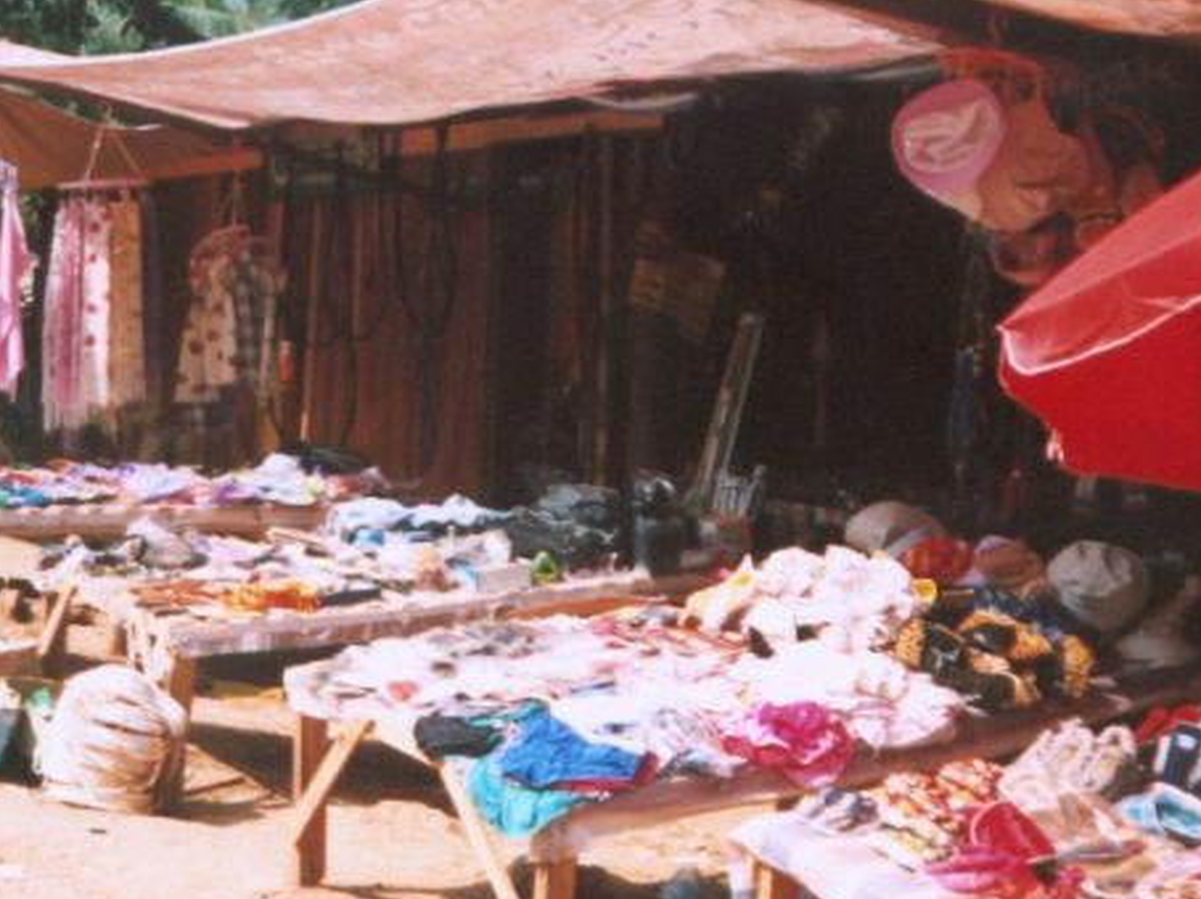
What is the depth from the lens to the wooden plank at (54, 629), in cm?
690.6
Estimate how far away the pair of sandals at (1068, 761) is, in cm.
371.3
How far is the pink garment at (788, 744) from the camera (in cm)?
421.1
